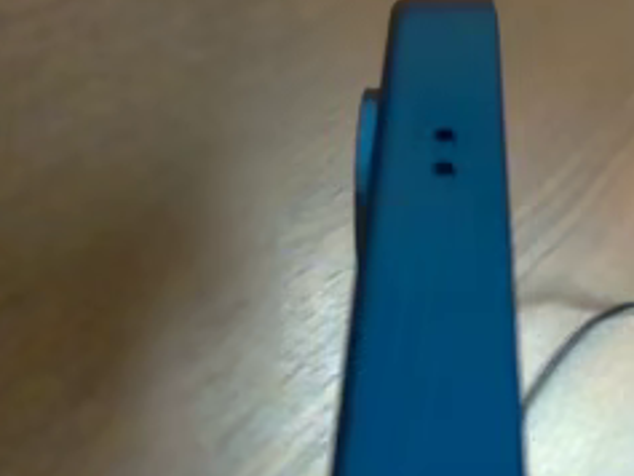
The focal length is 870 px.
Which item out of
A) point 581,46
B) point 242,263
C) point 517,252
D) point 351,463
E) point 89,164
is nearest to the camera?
point 351,463

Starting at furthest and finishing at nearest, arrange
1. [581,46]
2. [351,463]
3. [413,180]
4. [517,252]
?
1. [581,46]
2. [517,252]
3. [413,180]
4. [351,463]

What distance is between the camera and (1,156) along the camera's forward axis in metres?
0.213

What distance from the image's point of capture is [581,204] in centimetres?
37.4

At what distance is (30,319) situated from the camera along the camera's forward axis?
216 mm

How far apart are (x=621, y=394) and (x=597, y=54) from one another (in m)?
0.160

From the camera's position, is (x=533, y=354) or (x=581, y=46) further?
(x=581, y=46)

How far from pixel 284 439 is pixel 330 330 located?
0.120 ft

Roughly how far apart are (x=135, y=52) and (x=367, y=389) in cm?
17.0

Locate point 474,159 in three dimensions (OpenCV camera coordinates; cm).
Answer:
(1.9, -1.0, 10.4)

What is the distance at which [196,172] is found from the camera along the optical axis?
24.5 centimetres

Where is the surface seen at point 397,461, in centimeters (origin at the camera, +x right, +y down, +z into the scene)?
(0.7, 2.0, 7.9)

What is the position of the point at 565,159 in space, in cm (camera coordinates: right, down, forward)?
(10.7, -3.4, 36.4)

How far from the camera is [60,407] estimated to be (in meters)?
0.221

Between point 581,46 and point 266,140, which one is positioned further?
point 581,46

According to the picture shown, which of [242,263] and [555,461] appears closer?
[242,263]

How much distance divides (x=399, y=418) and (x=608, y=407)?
1.113 ft

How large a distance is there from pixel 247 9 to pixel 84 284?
0.300ft

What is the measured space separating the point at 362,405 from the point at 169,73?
17.4 cm

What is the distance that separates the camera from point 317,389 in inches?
10.74

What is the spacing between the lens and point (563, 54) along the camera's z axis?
1.192 ft

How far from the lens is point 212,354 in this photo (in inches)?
9.80

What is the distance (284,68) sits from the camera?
266 millimetres
